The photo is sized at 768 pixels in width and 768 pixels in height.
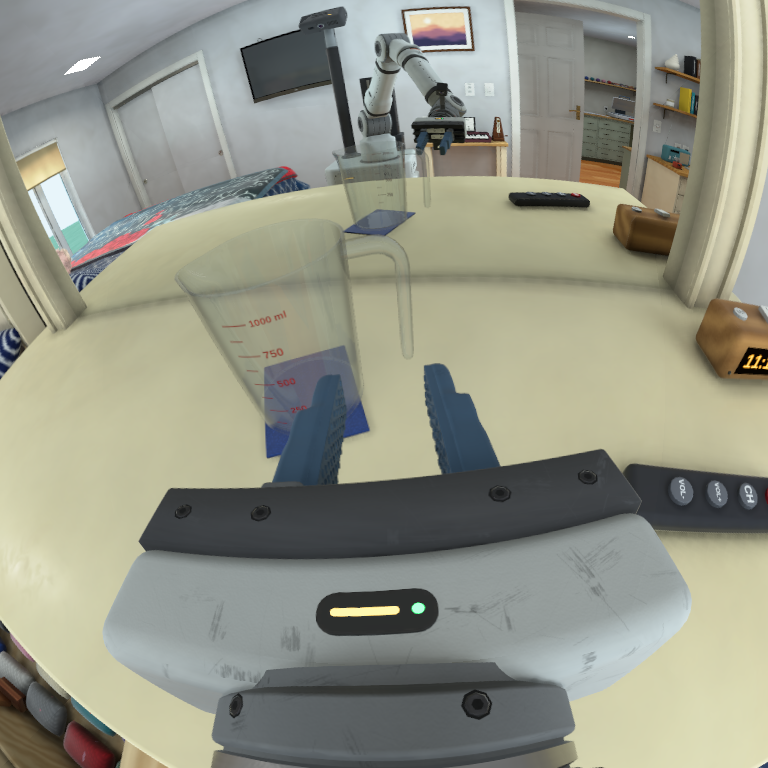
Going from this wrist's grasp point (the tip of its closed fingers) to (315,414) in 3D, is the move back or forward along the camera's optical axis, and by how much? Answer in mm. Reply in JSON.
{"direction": "back", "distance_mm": 35}

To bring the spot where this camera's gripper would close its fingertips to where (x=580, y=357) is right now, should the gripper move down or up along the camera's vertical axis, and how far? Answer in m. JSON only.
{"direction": "up", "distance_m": 0.029}

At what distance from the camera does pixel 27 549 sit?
218 mm

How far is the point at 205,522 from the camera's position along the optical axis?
6.8 centimetres

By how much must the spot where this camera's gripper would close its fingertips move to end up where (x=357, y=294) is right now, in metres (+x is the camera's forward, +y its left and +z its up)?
(0.290, 0.034, 0.118)

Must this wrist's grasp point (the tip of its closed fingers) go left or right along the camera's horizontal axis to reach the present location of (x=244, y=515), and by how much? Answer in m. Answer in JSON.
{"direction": "left", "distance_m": 0.030}

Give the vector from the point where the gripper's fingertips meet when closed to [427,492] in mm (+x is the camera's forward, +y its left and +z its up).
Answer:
(-92, -9, -20)

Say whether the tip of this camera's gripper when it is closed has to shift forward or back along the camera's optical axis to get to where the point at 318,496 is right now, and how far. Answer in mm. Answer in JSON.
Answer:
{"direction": "back", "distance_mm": 90}

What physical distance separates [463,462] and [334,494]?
0.04m

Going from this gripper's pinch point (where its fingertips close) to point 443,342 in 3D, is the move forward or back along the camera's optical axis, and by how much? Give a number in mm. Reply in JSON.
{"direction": "forward", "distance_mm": 199}

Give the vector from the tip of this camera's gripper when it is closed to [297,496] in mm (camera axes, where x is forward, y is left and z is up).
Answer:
(-89, 19, -23)

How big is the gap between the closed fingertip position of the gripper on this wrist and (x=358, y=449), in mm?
129

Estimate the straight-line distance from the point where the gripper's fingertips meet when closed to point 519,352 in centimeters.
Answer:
22.3

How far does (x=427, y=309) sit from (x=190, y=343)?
31.3 cm

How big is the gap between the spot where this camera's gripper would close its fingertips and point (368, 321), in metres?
0.25

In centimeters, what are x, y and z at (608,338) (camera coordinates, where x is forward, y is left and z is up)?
(33.8, -24.6, 5.0)

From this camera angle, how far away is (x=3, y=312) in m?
0.58

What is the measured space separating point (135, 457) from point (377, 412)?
253mm

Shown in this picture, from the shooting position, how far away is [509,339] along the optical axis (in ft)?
1.16

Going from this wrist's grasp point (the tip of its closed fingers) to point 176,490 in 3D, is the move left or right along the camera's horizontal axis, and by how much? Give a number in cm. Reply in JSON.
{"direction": "left", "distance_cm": 5.3}
